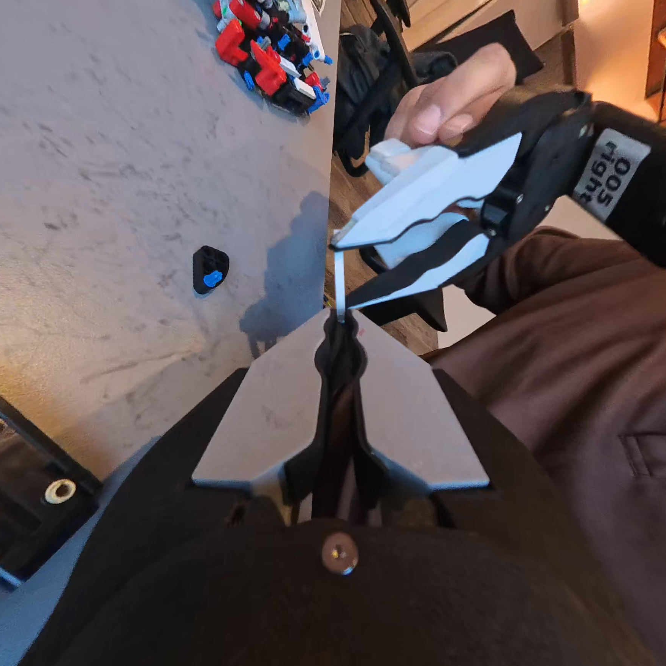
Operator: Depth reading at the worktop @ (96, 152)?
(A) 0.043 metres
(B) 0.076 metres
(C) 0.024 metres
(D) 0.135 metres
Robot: (D) 0.135 metres
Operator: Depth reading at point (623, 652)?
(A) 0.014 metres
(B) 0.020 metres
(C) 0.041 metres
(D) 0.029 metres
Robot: (C) 0.041 metres
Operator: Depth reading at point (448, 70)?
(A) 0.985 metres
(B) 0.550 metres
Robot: (A) 0.985 metres
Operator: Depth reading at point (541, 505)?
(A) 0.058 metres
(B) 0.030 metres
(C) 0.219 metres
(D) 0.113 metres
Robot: (A) 0.058 metres
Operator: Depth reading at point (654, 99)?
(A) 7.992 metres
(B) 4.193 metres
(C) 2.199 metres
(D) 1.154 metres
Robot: (B) 4.193 metres
